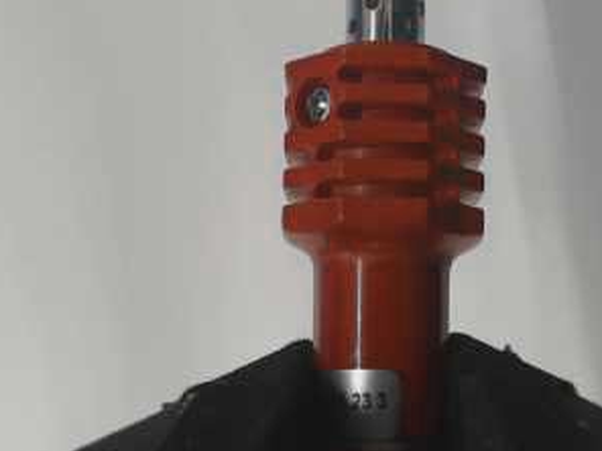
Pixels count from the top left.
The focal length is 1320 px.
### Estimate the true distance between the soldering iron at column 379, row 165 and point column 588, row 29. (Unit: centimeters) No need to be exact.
8 cm.

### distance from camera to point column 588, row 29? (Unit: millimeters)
215 mm.

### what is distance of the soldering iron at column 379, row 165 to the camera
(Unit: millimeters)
153 mm.

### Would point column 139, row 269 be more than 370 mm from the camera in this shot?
No.

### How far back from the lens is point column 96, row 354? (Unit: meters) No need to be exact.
0.23 m.

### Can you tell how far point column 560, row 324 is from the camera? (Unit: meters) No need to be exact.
0.22 m.

